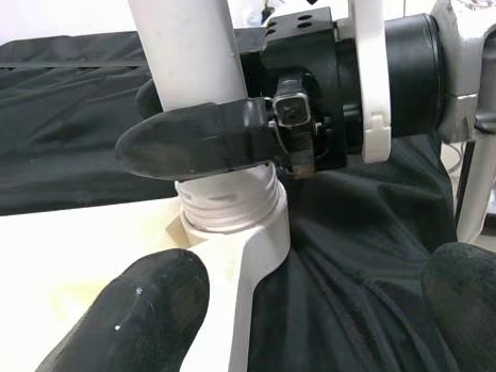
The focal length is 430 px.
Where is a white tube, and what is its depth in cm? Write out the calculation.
Location: (184, 28)
Endpoints: (145, 50), (233, 32)
Apparent size = sqrt((233 - 145)**2 + (50 - 32)**2) = 90 px
Real size ~ 3.3 cm
Distance = focal length * real size / apparent size = 430 * 3.3 / 90 = 15.8 cm
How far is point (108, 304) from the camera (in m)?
0.070
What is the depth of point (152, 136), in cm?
15.7
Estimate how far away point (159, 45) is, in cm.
15.7
